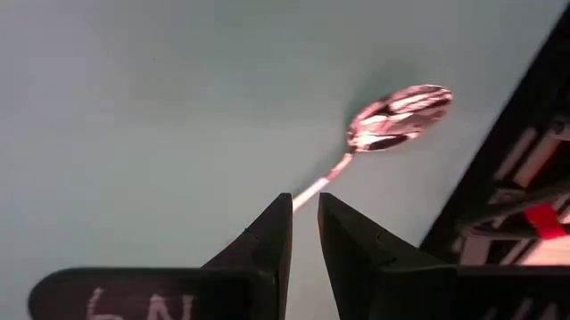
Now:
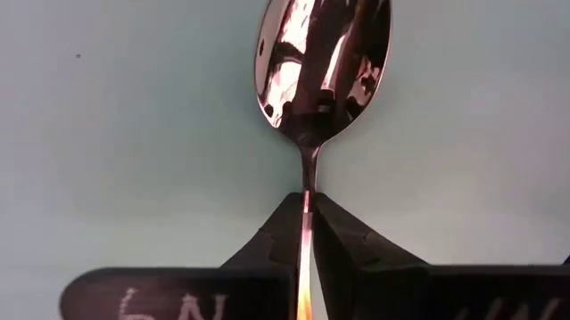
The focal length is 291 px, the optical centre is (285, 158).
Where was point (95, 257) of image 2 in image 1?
[146, 178]
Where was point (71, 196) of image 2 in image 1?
[140, 134]
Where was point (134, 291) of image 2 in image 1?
on the gripper
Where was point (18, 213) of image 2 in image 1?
[102, 143]
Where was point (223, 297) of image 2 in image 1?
on the gripper
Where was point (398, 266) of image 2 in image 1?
on the gripper
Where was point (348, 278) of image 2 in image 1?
on the gripper
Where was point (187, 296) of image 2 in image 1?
on the gripper
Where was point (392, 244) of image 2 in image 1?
on the gripper
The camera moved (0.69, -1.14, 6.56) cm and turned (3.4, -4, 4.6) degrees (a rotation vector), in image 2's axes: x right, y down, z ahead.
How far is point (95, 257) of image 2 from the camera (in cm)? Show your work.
In image 1: (146, 178)
Lens distortion: small
Without the rotation = (146, 178) rotated by (-3.4, 4, -4.6) degrees = (172, 205)
Parallax in x = 172 − 95 = 77 px
Pixels from centre = 172 − 285 = -113 px
Depth = (focal length × move right − pixels from centre × move ahead) ÷ parallax = (291 × 0.69 − (-113) × 6.56) ÷ 77 = (200.79 − (-741.28)) ÷ 77 = 942.07 ÷ 77 = 12.2 cm
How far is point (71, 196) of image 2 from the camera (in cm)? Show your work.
In image 1: (140, 134)
Lens distortion: small
Without the rotation = (140, 134) rotated by (-3.4, 4, -4.6) degrees = (164, 162)
Parallax in x = 164 − 71 = 93 px
Pixels from centre = 164 − 285 = -121 px
Depth = (focal length × move right − pixels from centre × move ahead) ÷ parallax = (291 × 0.69 − (-121) × 6.56) ÷ 93 = (200.79 − (-793.76)) ÷ 93 = 994.55 ÷ 93 = 10.7 cm
